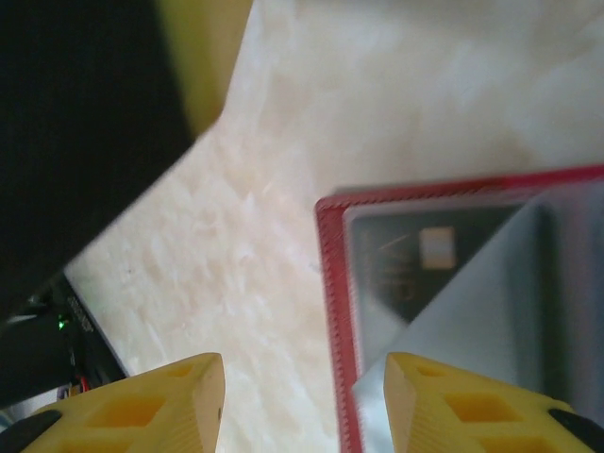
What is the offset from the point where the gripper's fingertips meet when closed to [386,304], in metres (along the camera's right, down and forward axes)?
(0.026, -0.012, 0.026)

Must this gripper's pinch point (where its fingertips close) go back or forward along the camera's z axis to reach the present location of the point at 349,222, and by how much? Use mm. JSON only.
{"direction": "forward", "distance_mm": 31}

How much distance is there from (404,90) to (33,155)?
0.099 metres

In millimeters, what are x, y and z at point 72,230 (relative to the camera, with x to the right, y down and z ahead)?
(-24, 0, 38)

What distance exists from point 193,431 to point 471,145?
0.309ft

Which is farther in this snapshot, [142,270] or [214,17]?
[142,270]

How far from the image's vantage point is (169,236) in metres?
0.205

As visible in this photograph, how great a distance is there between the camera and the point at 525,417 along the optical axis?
6.1 centimetres

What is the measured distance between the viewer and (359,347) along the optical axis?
0.426ft

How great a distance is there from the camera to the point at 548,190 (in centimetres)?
8.8

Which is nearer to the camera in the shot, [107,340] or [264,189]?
[264,189]

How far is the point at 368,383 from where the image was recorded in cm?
12.9

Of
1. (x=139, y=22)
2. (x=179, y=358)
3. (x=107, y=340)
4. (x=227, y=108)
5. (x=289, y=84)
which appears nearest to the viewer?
(x=139, y=22)

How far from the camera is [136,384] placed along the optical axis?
0.073m

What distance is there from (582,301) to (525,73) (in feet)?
0.183

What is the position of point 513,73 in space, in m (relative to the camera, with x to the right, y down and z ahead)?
(0.052, -0.038, 0.090)

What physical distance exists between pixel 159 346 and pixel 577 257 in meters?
0.223

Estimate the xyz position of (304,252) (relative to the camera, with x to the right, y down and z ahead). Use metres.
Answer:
(0.001, 0.008, 0.142)

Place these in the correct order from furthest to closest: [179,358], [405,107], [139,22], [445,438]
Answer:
[179,358] > [405,107] > [445,438] > [139,22]

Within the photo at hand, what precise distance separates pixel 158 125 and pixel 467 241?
87mm

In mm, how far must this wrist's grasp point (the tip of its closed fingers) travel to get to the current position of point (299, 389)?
68

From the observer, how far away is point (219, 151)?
0.549 ft

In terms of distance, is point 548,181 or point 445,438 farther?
point 548,181

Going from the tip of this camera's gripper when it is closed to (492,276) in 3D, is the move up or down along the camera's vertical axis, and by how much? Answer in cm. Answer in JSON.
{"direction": "up", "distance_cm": 2.3}

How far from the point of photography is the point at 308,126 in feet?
0.437

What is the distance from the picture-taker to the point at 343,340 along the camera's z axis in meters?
0.134
